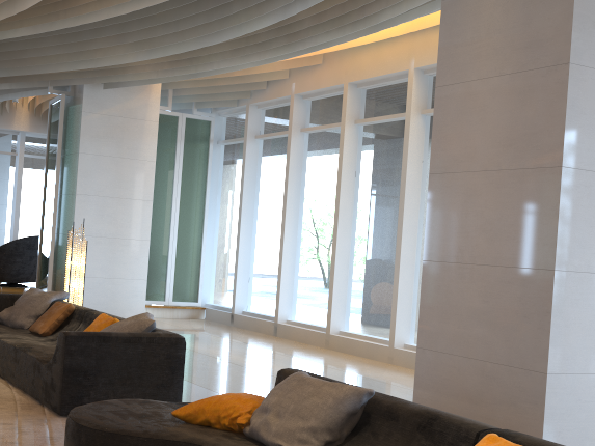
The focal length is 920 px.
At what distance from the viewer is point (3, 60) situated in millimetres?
13245

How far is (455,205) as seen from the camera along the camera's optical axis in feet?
21.0

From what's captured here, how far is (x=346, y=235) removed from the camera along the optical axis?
1214 cm

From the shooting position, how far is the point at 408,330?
10.9m

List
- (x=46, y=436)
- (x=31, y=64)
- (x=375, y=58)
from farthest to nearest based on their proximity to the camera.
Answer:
(x=31, y=64) > (x=375, y=58) > (x=46, y=436)

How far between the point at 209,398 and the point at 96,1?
5.97 meters

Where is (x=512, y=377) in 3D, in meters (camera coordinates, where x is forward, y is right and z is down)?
(5.80, 1.35, 0.97)

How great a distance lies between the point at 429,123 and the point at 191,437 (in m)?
7.27

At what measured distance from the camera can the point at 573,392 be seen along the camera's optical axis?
5.68m

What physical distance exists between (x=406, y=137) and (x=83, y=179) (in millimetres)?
5400

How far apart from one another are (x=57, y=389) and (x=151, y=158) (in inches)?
338

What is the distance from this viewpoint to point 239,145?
15159 millimetres

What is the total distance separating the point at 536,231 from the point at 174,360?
8.68 ft

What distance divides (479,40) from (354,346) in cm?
592

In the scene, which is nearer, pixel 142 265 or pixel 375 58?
pixel 375 58

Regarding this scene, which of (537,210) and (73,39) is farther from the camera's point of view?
(73,39)

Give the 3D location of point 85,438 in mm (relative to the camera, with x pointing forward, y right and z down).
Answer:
(4445, -1036, 1054)

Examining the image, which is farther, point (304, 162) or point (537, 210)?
point (304, 162)

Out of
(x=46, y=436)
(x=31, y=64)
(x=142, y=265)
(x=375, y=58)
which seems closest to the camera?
(x=46, y=436)

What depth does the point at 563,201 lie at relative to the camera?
18.4ft

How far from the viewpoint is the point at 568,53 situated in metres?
5.63

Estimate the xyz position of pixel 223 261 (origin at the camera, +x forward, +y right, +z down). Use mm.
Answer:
(15328, -1234, 651)

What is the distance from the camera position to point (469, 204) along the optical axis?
20.6 feet
